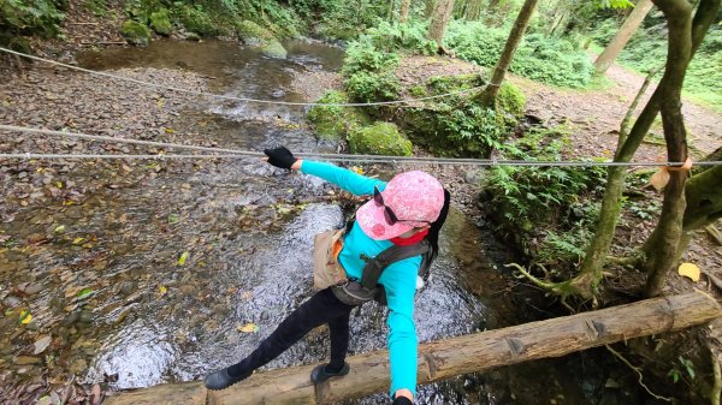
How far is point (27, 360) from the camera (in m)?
3.168
